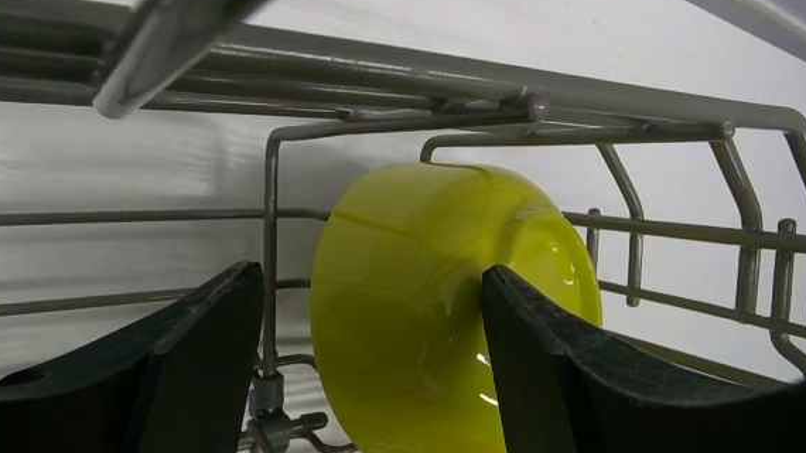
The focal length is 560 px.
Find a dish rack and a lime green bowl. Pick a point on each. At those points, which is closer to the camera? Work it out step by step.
Dish rack: pixel (13, 46), depth ≈ 5.9 cm
Lime green bowl: pixel (412, 239), depth ≈ 15.8 cm
Depths: 5.9 < 15.8
Answer: dish rack
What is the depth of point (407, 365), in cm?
15.1
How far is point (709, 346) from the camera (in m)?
0.42
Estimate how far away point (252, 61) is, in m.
0.07
